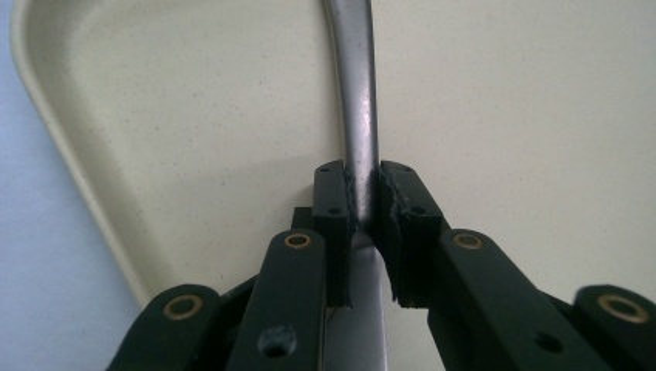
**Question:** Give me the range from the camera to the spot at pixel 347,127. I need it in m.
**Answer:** About 0.101 meters

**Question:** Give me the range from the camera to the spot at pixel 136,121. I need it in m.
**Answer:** About 0.097 meters

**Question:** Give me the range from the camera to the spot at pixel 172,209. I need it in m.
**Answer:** About 0.096 meters

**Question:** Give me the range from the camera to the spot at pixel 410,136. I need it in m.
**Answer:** About 0.125 meters

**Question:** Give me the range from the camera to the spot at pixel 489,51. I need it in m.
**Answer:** About 0.143 meters

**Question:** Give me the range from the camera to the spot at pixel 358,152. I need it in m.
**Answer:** About 0.099 meters

